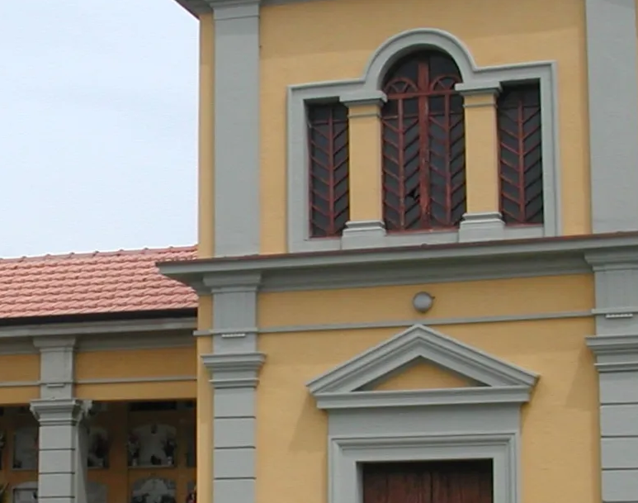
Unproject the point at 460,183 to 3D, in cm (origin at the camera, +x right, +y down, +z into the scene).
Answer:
(119, -56, 1296)

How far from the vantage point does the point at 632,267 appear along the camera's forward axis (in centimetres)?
1214

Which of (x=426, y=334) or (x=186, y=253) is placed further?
(x=186, y=253)

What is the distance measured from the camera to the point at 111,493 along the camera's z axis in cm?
1686

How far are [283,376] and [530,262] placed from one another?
2.28 meters

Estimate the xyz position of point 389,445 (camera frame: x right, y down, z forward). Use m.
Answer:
(0.59, 1.61, 12.51)

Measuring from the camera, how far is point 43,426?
16143mm

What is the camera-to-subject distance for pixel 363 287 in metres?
12.8

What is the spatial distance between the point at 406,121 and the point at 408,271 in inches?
54.2

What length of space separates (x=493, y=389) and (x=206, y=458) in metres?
2.54

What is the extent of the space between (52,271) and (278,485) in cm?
588

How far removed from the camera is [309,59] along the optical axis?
43.8 ft

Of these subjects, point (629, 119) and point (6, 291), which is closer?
point (629, 119)

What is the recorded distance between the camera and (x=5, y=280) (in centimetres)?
1759

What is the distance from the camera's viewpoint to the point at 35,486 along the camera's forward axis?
17.1 m

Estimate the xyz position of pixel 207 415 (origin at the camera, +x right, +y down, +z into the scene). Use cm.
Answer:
(-96, 142, 1298)

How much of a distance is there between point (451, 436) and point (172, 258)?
155 inches

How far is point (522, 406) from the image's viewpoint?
12.3 meters

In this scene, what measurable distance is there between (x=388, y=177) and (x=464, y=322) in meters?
1.49

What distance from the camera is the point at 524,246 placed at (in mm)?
12245
